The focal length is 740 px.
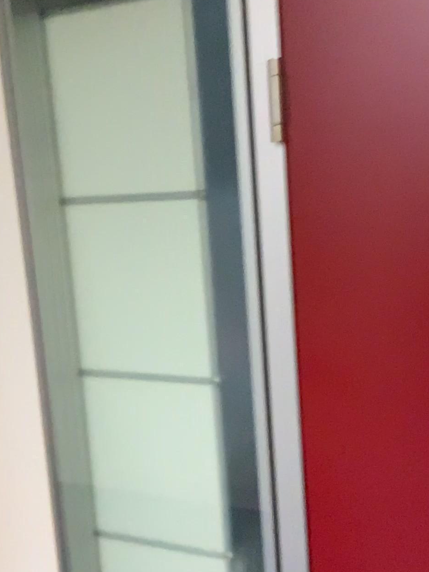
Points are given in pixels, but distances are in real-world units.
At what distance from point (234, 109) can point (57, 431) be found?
723 mm

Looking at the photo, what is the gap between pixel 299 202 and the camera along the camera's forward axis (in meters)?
1.14

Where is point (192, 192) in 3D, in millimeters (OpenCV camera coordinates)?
(-40, -169, 1340)

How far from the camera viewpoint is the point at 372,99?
1.07m

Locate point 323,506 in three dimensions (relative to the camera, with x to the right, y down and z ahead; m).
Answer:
(0.18, 0.36, 1.21)

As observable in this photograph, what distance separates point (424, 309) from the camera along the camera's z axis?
1088 millimetres

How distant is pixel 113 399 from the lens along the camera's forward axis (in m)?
1.50

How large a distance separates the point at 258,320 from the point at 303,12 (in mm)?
476

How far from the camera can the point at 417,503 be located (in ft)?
3.75

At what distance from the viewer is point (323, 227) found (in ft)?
3.72

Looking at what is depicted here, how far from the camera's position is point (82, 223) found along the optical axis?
1458mm

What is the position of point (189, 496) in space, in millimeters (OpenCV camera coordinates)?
(-50, 415, 1463)

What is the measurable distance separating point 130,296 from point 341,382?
0.47 metres

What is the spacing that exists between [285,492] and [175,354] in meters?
0.34

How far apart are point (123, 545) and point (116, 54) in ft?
3.26

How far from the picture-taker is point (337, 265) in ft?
3.72

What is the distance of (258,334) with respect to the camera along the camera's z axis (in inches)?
47.5

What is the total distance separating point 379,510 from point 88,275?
701 millimetres
